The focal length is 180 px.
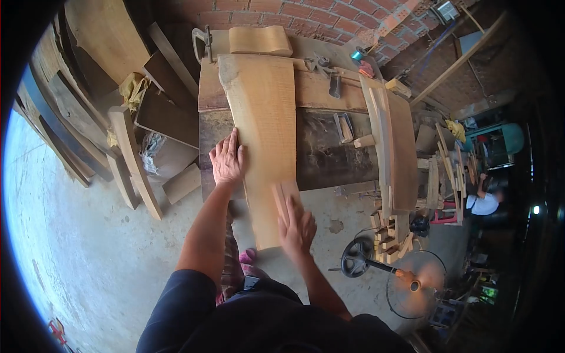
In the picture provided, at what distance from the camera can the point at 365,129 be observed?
661 millimetres

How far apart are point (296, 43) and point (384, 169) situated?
0.635m

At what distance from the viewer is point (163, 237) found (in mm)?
1003

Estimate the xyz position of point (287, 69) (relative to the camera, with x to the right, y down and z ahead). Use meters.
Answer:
(0.016, -0.364, 0.532)

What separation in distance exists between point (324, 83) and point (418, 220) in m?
1.922

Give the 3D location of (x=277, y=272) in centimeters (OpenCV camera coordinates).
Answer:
(-4.2, 70.6, 121.2)

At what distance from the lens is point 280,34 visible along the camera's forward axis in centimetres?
54.5

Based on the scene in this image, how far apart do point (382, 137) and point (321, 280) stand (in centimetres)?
52.4

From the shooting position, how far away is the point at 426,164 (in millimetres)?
1240

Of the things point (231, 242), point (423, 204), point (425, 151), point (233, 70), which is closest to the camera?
point (233, 70)

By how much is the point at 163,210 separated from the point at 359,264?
5.194ft

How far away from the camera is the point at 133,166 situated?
24.65 inches

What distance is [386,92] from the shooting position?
1.967 ft

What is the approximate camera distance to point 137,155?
60.9cm

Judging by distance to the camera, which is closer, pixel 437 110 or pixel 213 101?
pixel 213 101

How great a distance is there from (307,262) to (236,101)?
46.9 cm

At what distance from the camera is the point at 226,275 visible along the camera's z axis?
0.542 m

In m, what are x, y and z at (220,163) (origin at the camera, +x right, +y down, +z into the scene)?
(-0.161, -0.037, 0.452)

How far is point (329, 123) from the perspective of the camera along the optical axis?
613 millimetres

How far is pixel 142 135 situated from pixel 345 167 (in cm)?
87.8

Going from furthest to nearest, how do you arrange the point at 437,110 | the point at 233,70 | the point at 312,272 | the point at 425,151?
the point at 437,110 > the point at 425,151 > the point at 233,70 > the point at 312,272

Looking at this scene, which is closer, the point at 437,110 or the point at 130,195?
the point at 130,195

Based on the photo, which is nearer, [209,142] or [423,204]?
[209,142]
